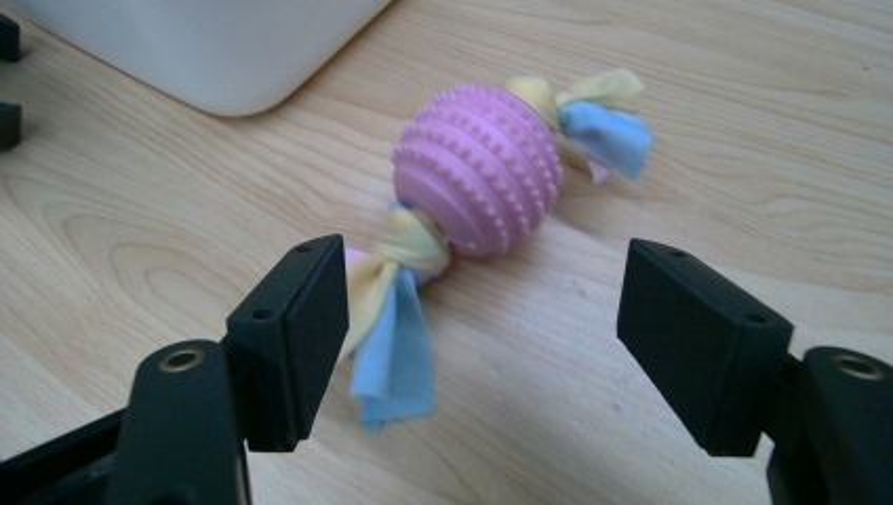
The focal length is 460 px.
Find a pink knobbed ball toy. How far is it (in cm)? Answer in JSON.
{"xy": [479, 173], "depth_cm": 13.5}
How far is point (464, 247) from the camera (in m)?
0.15
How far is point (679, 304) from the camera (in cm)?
7.9
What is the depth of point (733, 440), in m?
0.07
